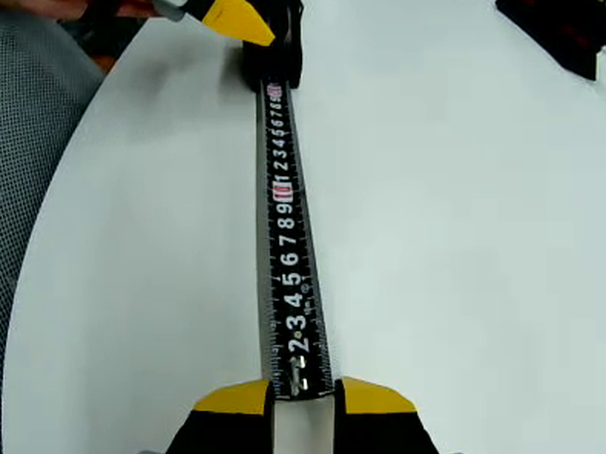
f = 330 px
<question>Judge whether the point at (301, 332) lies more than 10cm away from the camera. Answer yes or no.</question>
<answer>yes</answer>
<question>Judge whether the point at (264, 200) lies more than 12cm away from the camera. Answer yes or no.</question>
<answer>yes</answer>
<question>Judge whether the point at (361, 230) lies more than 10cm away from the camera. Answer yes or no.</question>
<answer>yes</answer>
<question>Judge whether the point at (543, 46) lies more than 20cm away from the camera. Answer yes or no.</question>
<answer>yes</answer>
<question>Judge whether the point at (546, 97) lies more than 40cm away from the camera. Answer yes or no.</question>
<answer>no</answer>
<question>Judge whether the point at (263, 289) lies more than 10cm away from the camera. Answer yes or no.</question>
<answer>yes</answer>
